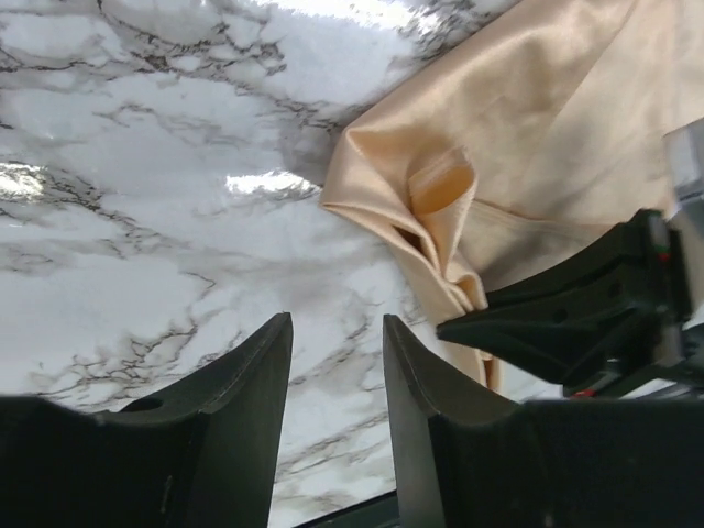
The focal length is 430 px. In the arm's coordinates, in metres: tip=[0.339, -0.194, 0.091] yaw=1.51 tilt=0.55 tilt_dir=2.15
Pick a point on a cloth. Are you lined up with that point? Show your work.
Cloth: at (521, 145)
Where the gripper would land: (270, 232)
Error right in the picture ~ 0.144 m
Error up in the picture ~ 0.027 m
Picture right, in the arm's axes = (cos(yaw), sin(yaw)) = (cos(1.51), sin(1.51)) = (0.061, 0.998)
Picture up, in the arm's axes = (-sin(yaw), cos(yaw)) = (-0.998, 0.061)
Move = error right * picture right + error up * picture up = 0.144 * (0.061, 0.998) + 0.027 * (-0.998, 0.061) = (-0.018, 0.145) m
Target = tip + move = (0.339, -0.194) + (-0.018, 0.145) = (0.321, -0.049) m
Distance to move = sqrt((-0.018)**2 + 0.145**2) = 0.146 m
Lined up (within 0.02 m)? 0.146 >= 0.02, so no
